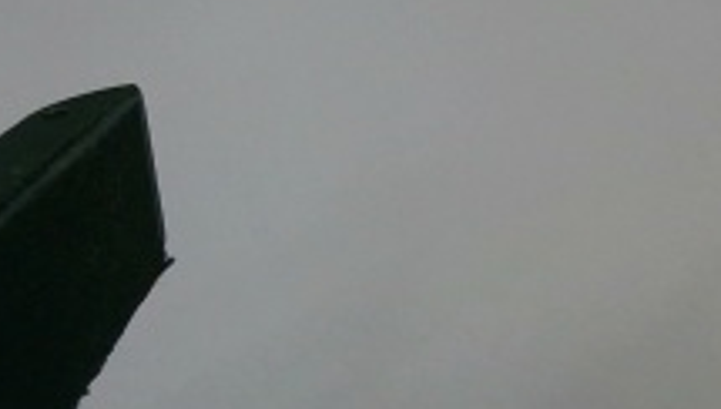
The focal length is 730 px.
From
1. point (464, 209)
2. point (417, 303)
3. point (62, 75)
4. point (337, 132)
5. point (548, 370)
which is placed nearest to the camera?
point (548, 370)

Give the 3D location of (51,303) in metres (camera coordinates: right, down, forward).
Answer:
(-0.029, 0.009, 0.074)

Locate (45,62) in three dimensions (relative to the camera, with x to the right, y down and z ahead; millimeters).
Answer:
(-134, -62, 324)

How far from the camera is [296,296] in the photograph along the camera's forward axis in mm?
219

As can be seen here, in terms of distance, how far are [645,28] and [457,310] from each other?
167 mm

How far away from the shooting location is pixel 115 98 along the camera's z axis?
0.087 meters

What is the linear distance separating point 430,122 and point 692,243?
10.2cm

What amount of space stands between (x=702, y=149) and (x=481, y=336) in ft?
0.362

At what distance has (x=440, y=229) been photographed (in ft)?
0.759

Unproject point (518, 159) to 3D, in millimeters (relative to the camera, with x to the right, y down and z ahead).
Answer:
(55, -16, 249)

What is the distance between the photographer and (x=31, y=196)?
2.79 inches

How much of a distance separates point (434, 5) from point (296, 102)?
8.8 cm

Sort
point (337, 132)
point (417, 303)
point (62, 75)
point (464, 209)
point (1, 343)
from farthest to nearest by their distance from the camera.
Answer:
1. point (62, 75)
2. point (337, 132)
3. point (464, 209)
4. point (417, 303)
5. point (1, 343)

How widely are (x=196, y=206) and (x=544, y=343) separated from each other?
123 mm

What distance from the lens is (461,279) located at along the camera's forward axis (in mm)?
216

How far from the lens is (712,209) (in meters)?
0.223

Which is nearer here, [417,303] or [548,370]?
[548,370]

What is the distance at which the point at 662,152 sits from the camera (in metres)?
0.244

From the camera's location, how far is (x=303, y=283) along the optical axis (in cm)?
22.3

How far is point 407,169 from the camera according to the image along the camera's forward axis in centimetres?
25.2

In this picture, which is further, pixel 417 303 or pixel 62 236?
pixel 417 303

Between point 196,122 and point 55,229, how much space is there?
0.215m

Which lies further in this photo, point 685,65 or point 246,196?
point 685,65
